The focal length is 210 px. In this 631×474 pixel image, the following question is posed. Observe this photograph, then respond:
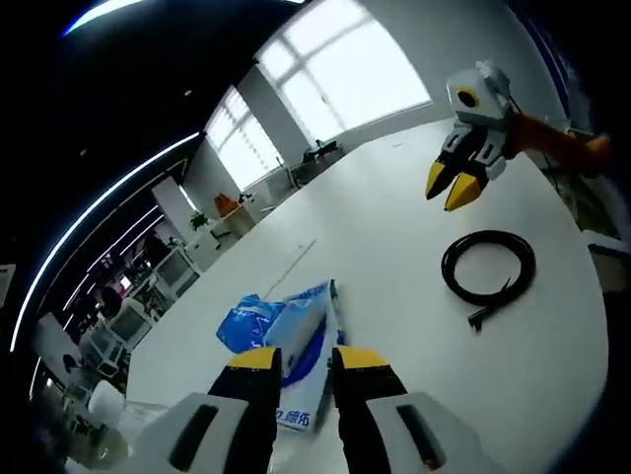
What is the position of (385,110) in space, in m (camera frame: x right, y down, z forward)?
(0.830, -1.567, 1.822)

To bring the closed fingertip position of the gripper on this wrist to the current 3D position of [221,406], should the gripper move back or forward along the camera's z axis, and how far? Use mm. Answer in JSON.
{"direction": "back", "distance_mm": 74}

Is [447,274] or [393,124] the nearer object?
[447,274]

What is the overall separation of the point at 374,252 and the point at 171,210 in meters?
6.144

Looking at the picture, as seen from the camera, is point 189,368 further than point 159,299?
No

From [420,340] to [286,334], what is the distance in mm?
148

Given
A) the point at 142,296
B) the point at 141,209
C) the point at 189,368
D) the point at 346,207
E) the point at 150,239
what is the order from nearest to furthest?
the point at 189,368 → the point at 346,207 → the point at 150,239 → the point at 142,296 → the point at 141,209

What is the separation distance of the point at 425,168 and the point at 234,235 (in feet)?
11.912

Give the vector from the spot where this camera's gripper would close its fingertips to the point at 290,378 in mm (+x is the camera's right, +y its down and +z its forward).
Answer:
(-22, 96, 83)

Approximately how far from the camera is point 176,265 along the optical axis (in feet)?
7.122

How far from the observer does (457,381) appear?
0.408 ft

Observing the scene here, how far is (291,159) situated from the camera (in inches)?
125.03

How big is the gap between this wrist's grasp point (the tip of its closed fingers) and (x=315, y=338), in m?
0.130

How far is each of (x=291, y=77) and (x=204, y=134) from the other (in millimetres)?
3097

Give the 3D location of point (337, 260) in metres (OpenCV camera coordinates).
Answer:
(0.050, 0.017, 0.398)

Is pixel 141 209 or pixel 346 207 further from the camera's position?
pixel 141 209

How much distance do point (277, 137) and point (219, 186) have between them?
2.814 meters

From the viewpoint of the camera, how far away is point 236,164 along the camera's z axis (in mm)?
4135

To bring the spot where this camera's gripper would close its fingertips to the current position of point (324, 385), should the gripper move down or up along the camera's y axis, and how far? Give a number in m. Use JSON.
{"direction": "down", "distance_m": 0.088}

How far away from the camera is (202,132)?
3.956 m

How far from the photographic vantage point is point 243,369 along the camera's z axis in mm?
80

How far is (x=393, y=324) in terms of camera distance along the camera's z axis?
222mm

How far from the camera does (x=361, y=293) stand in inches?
11.51

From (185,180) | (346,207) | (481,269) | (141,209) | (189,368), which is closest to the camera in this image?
(481,269)

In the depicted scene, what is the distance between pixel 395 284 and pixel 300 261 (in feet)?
0.824

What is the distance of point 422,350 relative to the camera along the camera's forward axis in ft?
0.572

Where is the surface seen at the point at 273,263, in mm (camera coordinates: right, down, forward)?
(-100, 31, 546)
